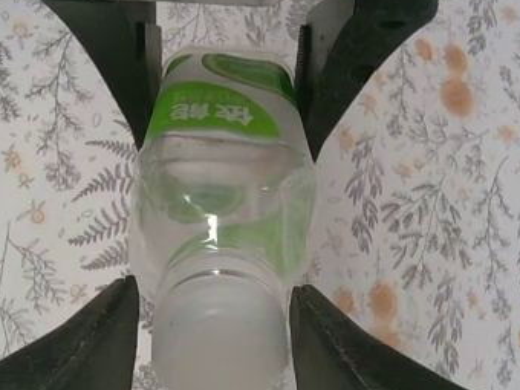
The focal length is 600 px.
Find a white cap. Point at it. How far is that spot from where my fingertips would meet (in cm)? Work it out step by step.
Where the fingertips would meet: pixel (213, 298), depth ≈ 14.9 cm
White cap: pixel (219, 323), depth ≈ 13.3 cm
Ahead = object depth − fingertip depth = 13.3 − 14.9 = -1.6 cm
Right of the fingertips ≈ 0.2 cm
Down from the fingertips ≈ 0.4 cm
Straight-line distance = √(ahead² + right² + down²) = √((-1.6)² + 0.2² + 0.4²) = 1.7 cm
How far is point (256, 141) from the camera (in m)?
0.178
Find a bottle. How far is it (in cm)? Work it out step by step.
Location: (225, 173)
Opposite edges: (134, 216), (307, 237)
Size in the image = √((307 − 134)² + (237 − 216)²) = 174 px
Actual size ≈ 5.3 cm
Distance from the camera = focal length × actual size ÷ size in the image = 600 × 5.3 ÷ 174 = 18.3 cm
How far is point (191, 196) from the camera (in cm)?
16.9
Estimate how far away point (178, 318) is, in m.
0.135
